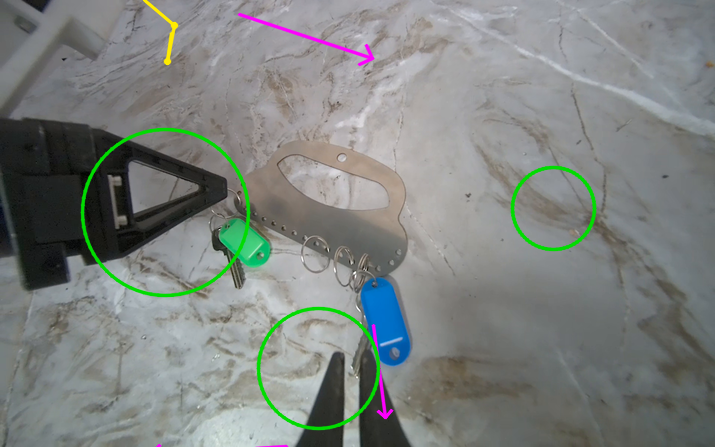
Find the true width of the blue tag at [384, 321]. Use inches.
0.9 inches
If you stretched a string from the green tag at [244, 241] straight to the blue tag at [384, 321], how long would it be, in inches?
4.6 inches
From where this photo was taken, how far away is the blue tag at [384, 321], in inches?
6.1 inches
